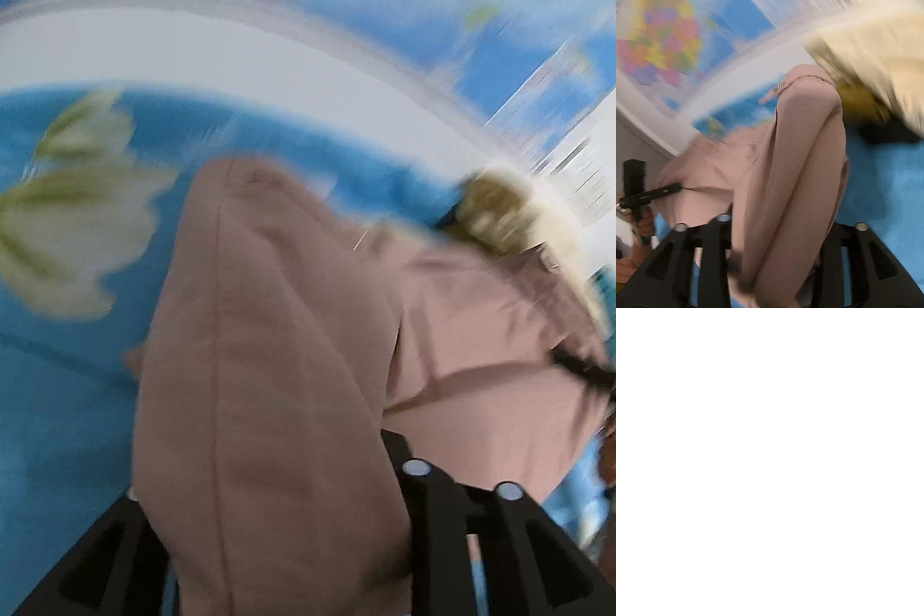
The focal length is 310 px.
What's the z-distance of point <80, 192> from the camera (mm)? 168
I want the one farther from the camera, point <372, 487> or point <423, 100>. point <423, 100>
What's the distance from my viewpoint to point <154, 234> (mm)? 180
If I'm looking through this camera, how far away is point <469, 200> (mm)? 349
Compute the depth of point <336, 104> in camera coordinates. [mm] 250
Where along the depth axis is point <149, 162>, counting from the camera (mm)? 239
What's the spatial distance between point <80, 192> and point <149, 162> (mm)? 87
